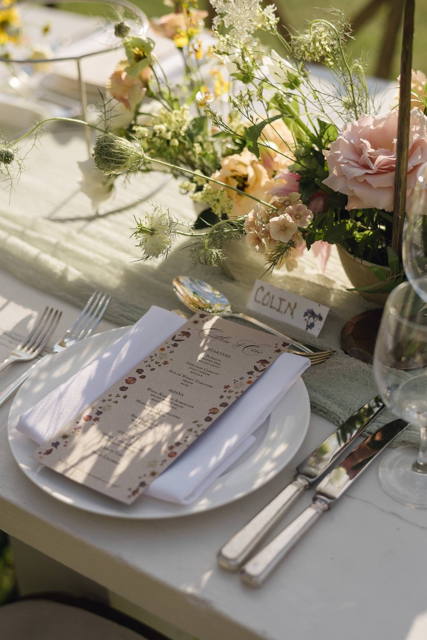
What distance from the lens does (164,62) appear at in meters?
1.48

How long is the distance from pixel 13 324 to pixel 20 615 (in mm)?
418

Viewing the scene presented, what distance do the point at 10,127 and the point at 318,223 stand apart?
3.01ft

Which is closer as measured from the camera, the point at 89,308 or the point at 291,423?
the point at 291,423

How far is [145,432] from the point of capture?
1.92ft

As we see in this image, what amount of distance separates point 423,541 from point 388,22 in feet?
7.20

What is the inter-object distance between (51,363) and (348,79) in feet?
1.75

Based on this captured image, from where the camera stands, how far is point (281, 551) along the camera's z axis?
1.61ft

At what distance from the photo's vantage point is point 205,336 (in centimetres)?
71

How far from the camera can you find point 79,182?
38.8 inches

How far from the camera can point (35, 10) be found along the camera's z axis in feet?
6.74

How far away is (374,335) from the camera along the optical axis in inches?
31.4

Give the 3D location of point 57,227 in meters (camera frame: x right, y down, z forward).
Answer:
(-0.29, -0.17, 1.07)

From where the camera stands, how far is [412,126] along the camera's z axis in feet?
2.19

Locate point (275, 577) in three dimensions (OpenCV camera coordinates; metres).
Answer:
(0.05, 0.22, 0.50)

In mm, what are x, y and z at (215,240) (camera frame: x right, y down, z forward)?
(3, -109, 792)

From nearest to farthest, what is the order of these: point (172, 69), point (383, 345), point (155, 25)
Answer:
point (383, 345)
point (155, 25)
point (172, 69)

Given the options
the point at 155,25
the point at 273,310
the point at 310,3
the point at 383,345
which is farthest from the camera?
the point at 310,3

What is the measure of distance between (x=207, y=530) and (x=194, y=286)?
0.42 meters

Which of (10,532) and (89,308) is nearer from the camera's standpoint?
(10,532)

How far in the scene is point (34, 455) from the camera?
0.56 meters

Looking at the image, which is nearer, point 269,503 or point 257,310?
point 269,503

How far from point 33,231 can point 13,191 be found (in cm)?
20
